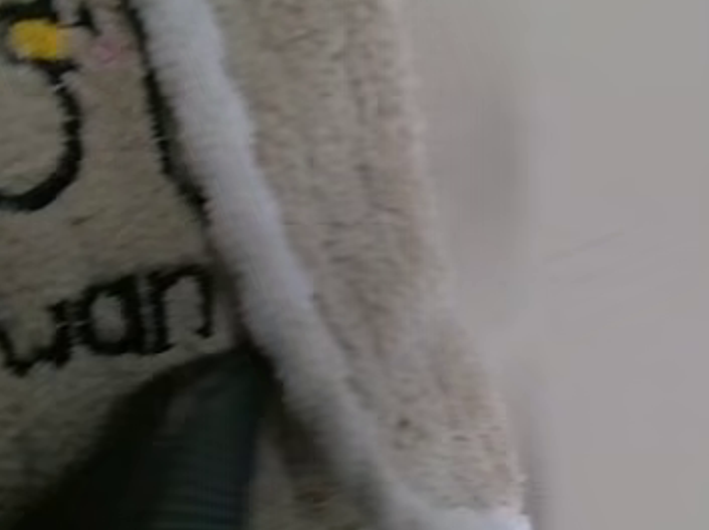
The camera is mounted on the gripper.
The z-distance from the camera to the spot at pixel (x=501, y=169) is 5.6 inches.
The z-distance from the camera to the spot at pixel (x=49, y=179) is 3.3 inches.
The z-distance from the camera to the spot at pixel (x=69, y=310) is 3.3 inches.
